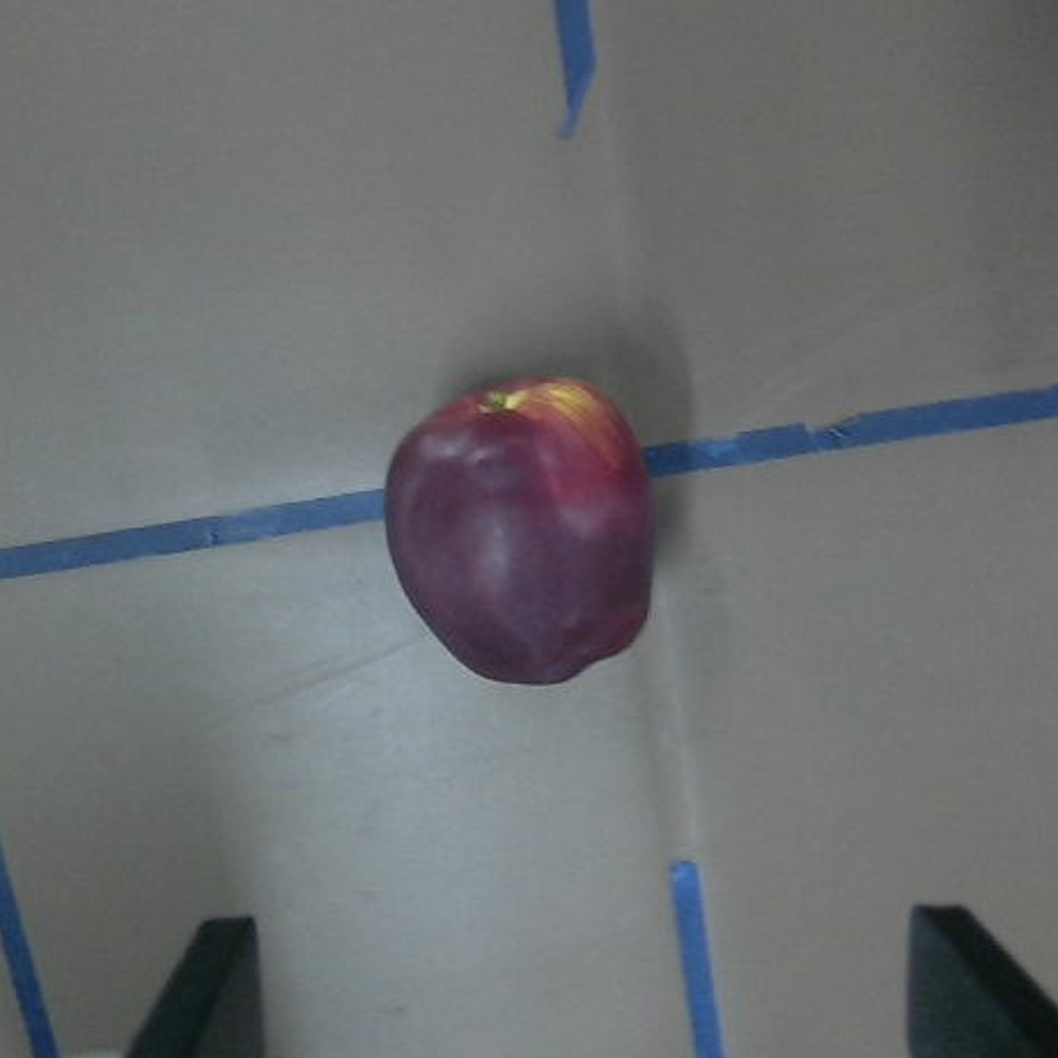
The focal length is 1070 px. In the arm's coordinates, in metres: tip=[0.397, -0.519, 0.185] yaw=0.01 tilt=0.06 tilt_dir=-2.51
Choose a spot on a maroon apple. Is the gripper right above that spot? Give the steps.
Maroon apple: at (522, 526)
Going straight down, the gripper lands at: (567, 687)
Offset right in the image ~ -0.012 m
Offset up in the image ~ 0.047 m
Image right, in the arm's axes = (cos(yaw), sin(yaw)) = (cos(0.01), sin(0.01)) = (1.000, 0.010)
Image up, in the arm's axes = (-sin(yaw), cos(yaw)) = (-0.010, 1.000)
Move = offset right * image right + offset up * image up = -0.012 * (1.000, 0.010) + 0.047 * (-0.010, 1.000) = (-0.012, 0.047) m
Goal = tip + move = (0.397, -0.519) + (-0.012, 0.047) = (0.385, -0.472) m
Length of the move = sqrt((-0.012)**2 + 0.047**2) = 0.049 m
Lined up (within 0.02 m)? 0.049 >= 0.02, so no
